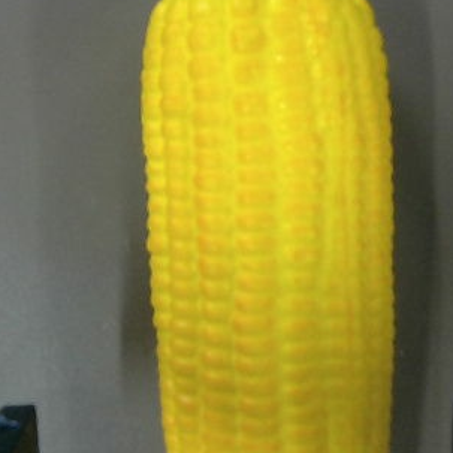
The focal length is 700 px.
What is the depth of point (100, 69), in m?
0.17
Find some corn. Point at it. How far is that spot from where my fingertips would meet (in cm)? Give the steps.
Where the fingertips would meet: pixel (241, 417), depth ≈ 16.0 cm
Corn: pixel (265, 106), depth ≈ 12.7 cm
Ahead = object depth - fingertip depth = 12.7 - 16.0 = -3.3 cm
Right of the fingertips ≈ 0.2 cm
Down from the fingertips ≈ -6.9 cm
Straight-line distance = √(ahead² + right² + down²) = √((-3.3)² + 0.2² + (-6.9)²) = 7.7 cm
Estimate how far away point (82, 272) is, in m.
0.17
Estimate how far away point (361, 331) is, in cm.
13.2
